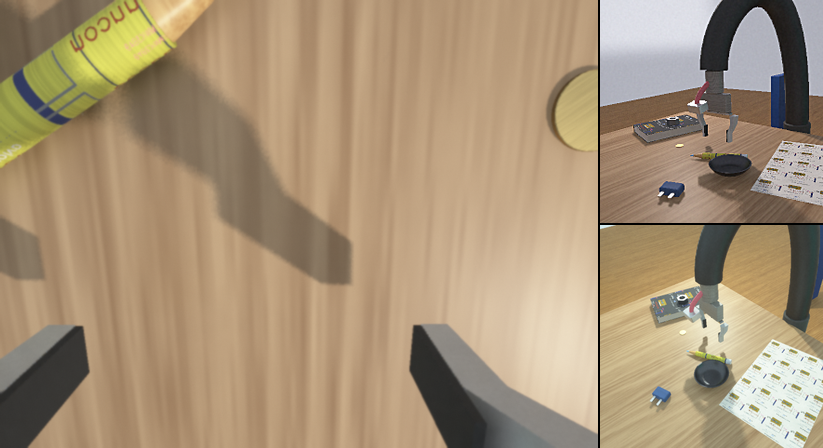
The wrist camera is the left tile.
### Along the gripper's forward direction, how far do the fingertips have left to the marker near (88,68)?
A. 12mm
B. 49mm
C. 25mm
A

### Along the gripper's forward direction, how far do the fingertips have left to the coin near (577,112)?
A. 36mm
B. 92mm
C. 58mm
D. 23mm
D

### Estimate the sideways and vertical offset of the marker near (88,68) from the gripper's line of sight.
A. 39mm to the left / 70mm up
B. 39mm to the right / 70mm down
C. 39mm to the right / 70mm up
D. 39mm to the left / 70mm down
A

### Work out how far left or right the coin near (577,112) is from the claw.
A. 93mm to the right
B. 93mm to the left
A

